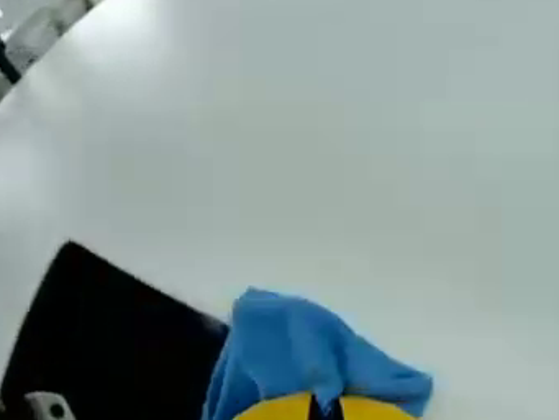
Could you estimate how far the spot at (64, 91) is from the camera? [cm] approx. 37.1 centimetres
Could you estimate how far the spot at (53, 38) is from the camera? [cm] approx. 326.3 centimetres
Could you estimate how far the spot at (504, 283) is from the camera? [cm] approx. 12.9 centimetres
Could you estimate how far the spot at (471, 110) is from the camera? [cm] approx. 18.6 centimetres
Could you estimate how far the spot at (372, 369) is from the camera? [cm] approx. 10.6 centimetres
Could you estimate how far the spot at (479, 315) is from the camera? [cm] approx. 12.5 centimetres
